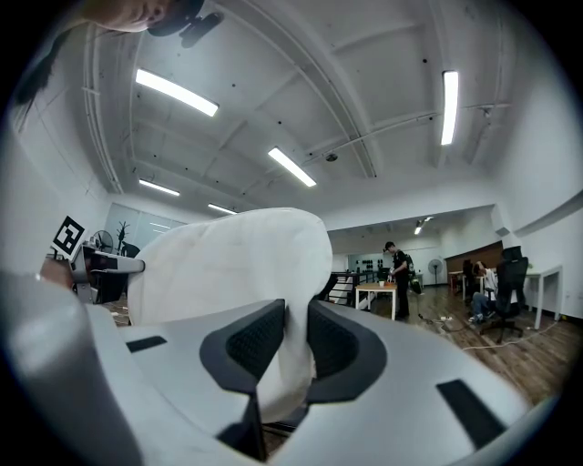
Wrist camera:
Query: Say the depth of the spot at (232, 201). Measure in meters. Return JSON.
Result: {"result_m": 4.979}
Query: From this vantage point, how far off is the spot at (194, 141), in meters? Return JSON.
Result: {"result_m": 2.403}
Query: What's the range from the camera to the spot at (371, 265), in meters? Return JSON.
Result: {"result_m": 5.568}
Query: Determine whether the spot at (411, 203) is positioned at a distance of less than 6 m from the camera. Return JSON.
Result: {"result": true}
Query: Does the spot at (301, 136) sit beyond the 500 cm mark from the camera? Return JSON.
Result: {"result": false}
